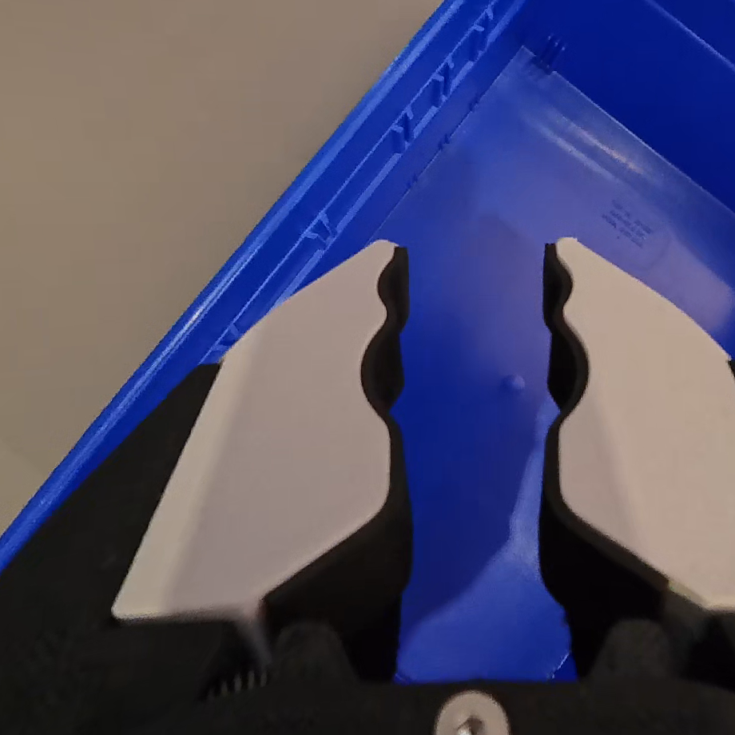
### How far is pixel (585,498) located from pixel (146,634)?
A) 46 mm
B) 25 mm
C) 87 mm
A

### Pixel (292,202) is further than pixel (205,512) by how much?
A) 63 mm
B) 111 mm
B

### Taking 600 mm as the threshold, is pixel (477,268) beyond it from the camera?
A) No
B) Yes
A

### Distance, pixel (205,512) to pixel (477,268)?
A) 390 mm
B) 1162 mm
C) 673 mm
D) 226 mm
D

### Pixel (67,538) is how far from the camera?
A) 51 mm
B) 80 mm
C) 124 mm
B

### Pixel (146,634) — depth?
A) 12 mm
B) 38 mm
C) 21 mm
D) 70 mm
D

